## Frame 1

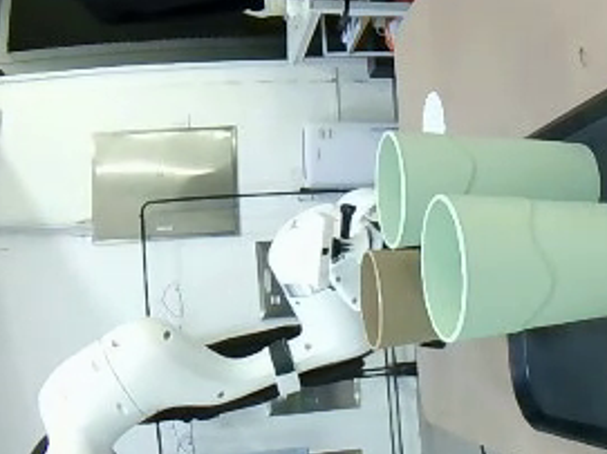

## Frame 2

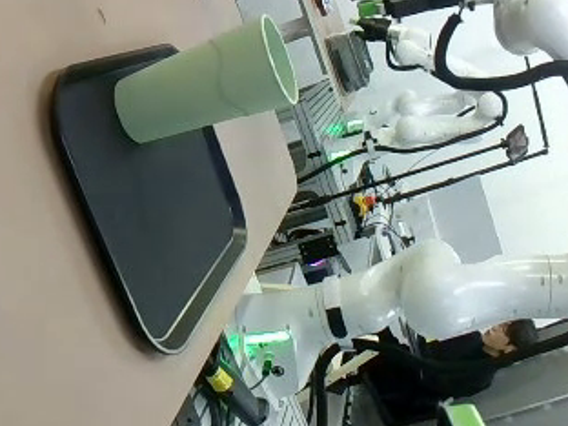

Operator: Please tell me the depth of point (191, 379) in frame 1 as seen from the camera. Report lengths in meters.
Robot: 0.96
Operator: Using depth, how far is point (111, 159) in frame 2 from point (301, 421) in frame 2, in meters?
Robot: 0.82
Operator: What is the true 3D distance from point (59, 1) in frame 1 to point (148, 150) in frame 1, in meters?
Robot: 1.09
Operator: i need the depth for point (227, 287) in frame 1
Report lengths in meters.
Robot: 4.31
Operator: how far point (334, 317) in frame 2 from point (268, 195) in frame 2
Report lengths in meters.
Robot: 0.23
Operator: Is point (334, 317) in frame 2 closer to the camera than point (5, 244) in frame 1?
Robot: Yep.
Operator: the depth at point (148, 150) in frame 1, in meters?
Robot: 4.38
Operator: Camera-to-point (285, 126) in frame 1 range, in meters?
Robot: 4.46
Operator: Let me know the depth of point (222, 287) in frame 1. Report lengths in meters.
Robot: 4.31
